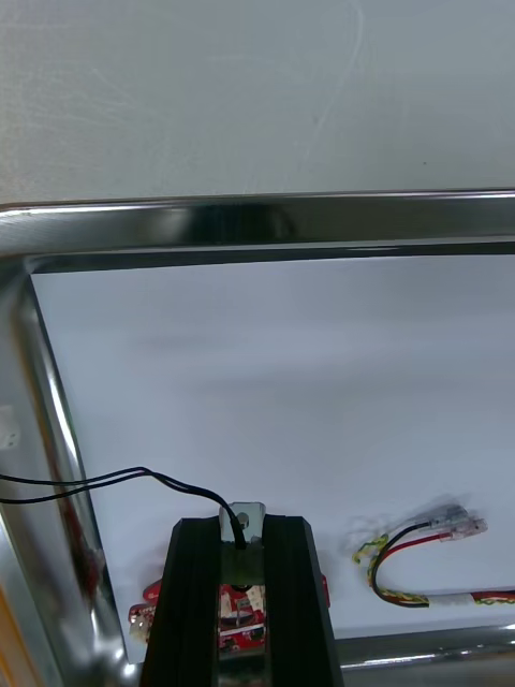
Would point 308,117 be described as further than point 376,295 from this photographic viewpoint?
No

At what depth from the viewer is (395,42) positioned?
0.12 meters

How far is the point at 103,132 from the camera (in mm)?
121

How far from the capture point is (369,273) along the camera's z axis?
0.462 ft

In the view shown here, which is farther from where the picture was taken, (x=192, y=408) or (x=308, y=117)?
(x=192, y=408)

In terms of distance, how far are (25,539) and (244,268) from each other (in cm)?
12.5

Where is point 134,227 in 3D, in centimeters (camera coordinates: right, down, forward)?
(-2.7, -2.6, 10.2)

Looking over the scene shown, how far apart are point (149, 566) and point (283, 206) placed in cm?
17.1

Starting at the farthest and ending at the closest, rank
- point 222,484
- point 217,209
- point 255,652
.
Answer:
point 255,652 > point 222,484 > point 217,209

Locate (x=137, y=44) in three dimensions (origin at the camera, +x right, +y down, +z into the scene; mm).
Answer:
(-30, -78, 113)

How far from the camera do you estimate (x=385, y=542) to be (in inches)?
7.68

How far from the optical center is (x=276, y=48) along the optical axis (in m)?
0.12

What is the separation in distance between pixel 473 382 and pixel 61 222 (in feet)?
0.50

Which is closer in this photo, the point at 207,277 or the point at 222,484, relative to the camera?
the point at 207,277

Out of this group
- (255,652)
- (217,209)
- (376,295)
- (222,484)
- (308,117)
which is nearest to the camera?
(217,209)

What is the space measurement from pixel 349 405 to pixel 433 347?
0.04 meters

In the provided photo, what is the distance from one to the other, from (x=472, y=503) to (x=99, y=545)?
0.17 metres

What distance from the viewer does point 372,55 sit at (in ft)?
0.39

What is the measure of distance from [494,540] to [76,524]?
0.631ft

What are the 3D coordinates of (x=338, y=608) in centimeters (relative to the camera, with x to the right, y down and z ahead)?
(4.7, 14.1, 21.4)

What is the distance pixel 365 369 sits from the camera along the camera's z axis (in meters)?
0.16

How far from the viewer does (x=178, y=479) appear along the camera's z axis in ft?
0.56

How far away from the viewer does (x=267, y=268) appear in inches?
5.40
